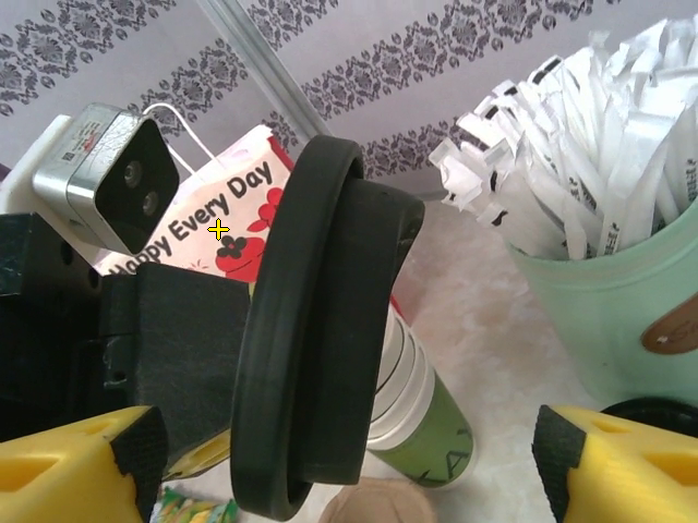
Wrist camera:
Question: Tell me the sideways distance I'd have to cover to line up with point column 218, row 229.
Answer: left by 12.2 centimetres

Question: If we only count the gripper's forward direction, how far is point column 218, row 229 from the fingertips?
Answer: around 30.9 centimetres

